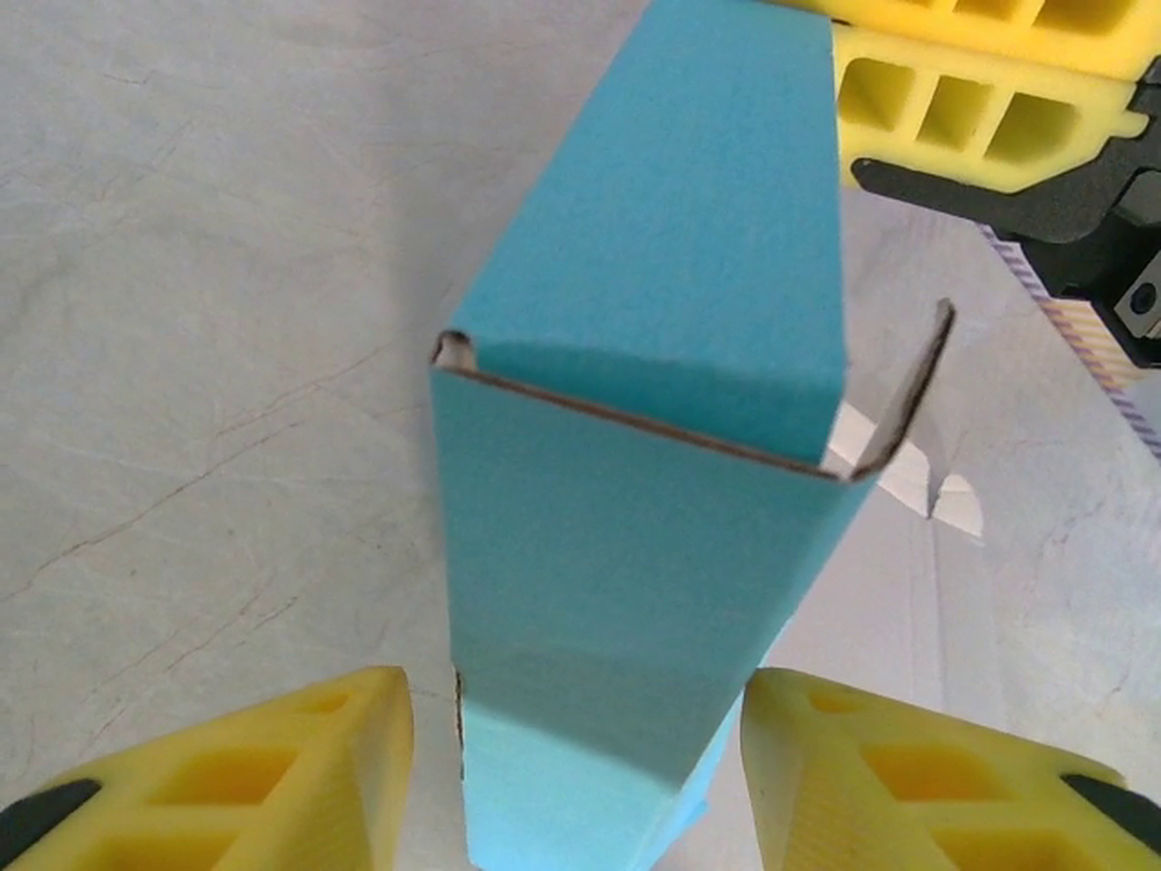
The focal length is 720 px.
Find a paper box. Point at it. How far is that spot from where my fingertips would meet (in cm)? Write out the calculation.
Where the fingertips would meet: pixel (576, 707), depth ~ 9.3 cm
Paper box: pixel (639, 371), depth ~ 5.1 cm
Forward = object depth - fingertip depth = 5.1 - 9.3 = -4.2 cm
Right of the fingertips ~ 0.4 cm
Down from the fingertips ~ -4.0 cm
Distance = sqrt(forward**2 + right**2 + down**2) = sqrt((-4.2)**2 + 0.4**2 + (-4.0)**2) = 5.8 cm
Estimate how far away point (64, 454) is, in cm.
15.5
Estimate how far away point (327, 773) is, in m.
0.07
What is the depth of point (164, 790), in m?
0.06
